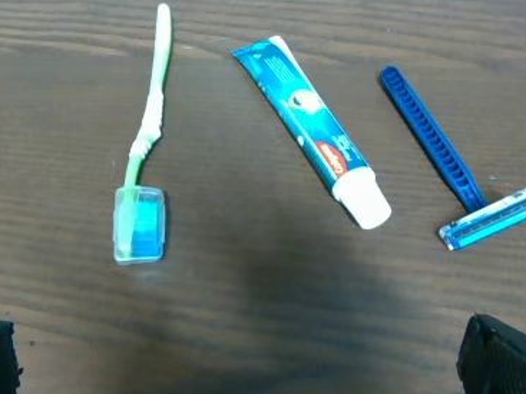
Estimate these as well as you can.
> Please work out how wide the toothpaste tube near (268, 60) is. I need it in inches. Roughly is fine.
Probably around 1 inch.
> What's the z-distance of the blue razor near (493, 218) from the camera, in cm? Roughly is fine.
About 21 centimetres from the camera.
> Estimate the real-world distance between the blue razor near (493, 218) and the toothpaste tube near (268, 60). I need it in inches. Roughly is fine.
That's roughly 6 inches.
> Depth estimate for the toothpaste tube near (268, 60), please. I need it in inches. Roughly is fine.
Its depth is about 11 inches.
